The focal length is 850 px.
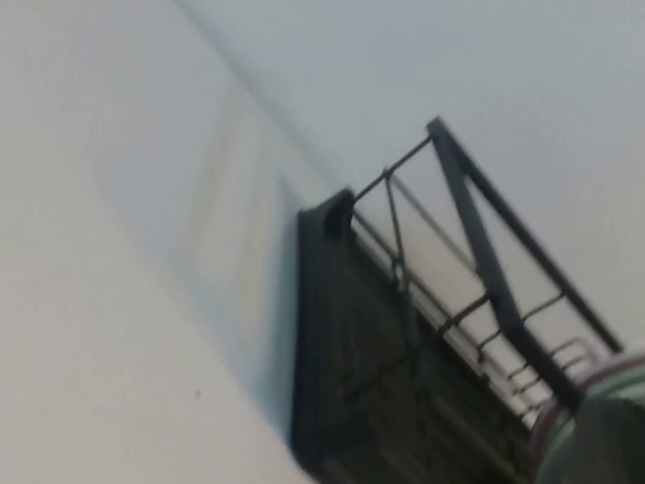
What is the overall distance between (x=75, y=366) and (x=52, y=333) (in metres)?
0.017

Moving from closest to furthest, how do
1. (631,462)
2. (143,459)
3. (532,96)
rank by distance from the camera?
(631,462) < (143,459) < (532,96)

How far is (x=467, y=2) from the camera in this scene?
2.258 ft

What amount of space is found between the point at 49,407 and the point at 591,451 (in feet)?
0.826

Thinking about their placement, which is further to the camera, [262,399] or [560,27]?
[560,27]

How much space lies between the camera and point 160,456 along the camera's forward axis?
1.118 feet

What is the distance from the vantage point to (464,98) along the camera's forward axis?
2.352 feet

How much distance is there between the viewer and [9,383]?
304 millimetres

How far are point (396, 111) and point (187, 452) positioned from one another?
0.438 metres

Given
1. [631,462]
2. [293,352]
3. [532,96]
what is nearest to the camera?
[631,462]

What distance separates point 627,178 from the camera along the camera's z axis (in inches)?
28.79

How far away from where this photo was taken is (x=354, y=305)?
55.8 cm

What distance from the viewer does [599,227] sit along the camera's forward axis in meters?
0.749

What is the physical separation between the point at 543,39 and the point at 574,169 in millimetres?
113

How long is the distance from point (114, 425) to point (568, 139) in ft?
1.675

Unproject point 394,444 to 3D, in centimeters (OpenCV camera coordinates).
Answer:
(3.8, 10.5, 43.8)

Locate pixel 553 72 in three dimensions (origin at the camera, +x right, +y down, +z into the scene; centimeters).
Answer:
(18.7, -13.8, 70.3)

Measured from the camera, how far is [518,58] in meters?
0.701

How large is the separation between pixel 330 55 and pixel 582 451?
63.4 centimetres

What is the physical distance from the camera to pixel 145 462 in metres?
0.330

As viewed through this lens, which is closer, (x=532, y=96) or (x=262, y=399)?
(x=262, y=399)

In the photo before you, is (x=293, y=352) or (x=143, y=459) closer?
(x=143, y=459)

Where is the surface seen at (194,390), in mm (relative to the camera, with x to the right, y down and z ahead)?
(-60, 69, 393)
